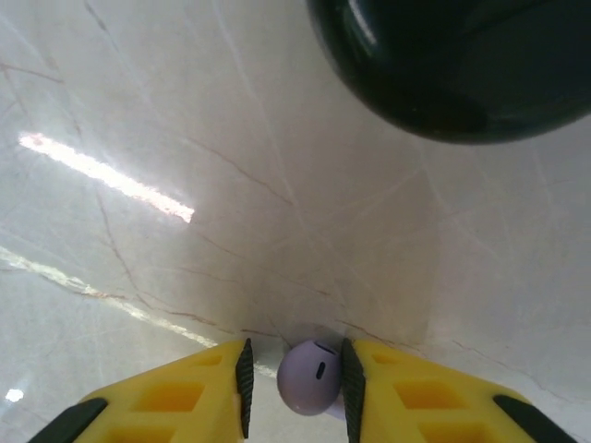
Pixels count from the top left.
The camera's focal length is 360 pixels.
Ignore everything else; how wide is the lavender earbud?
~0.015 m.
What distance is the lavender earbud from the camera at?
~0.084 m.
